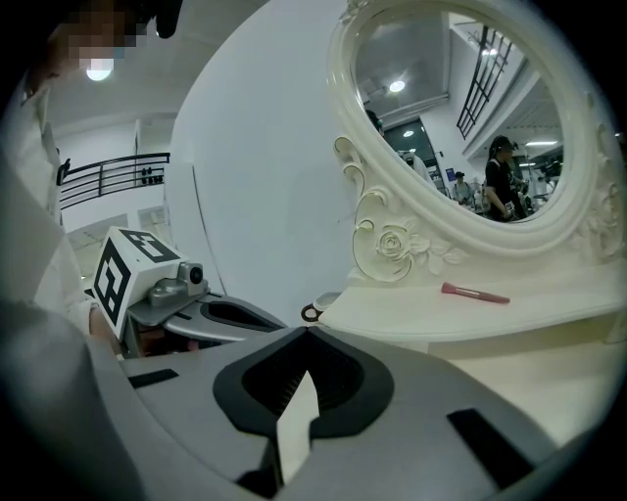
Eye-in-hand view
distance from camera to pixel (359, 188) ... 262 millimetres
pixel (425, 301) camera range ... 194 millimetres
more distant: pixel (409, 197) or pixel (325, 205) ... Pixel (325, 205)
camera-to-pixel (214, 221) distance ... 829 millimetres
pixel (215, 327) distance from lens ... 94 millimetres
